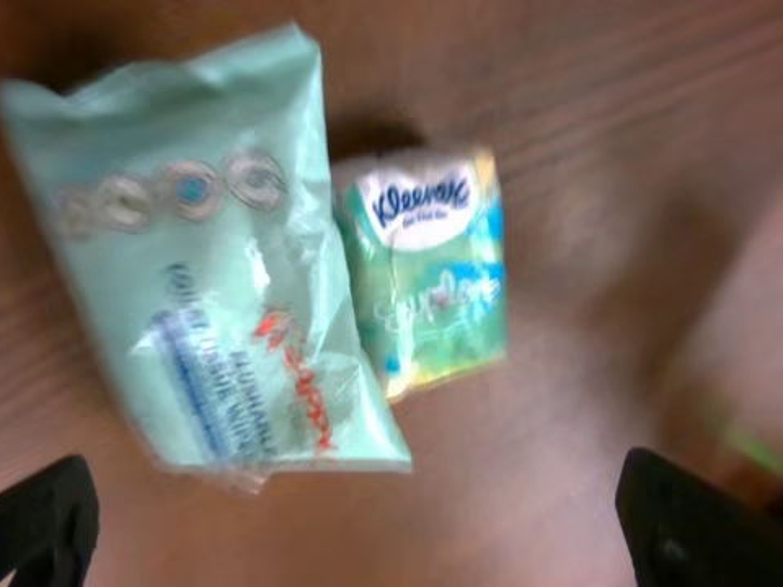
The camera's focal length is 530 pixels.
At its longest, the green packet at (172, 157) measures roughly 11 cm.
